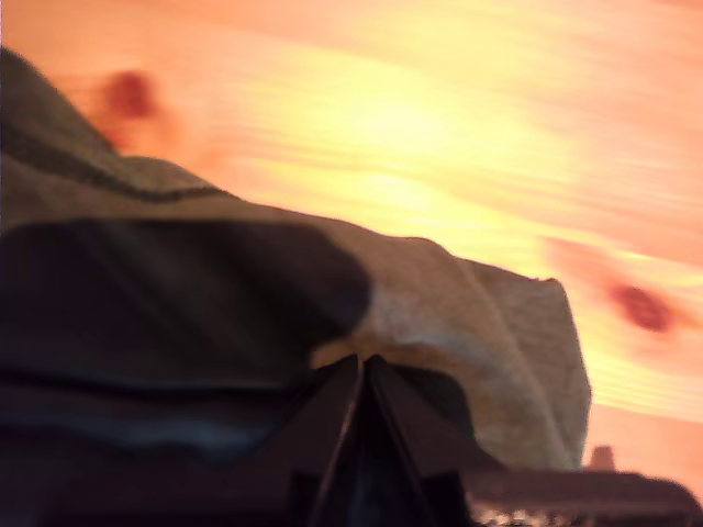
Depth of the point at x=680, y=158 from the viewer? Use cm. Answer in JSON.
=> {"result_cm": 16.5}
If I'm looking through this camera, how far away is the point at x=674, y=313? Use cm. Answer in JSON.
=> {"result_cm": 15.2}
Tell me the distance between the camera and the point at x=301, y=206. Use cm. Answer in JSON.
=> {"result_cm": 14.8}
Quick one: depth of the point at x=152, y=153? Use cm. Answer in JSON.
=> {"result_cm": 14.7}
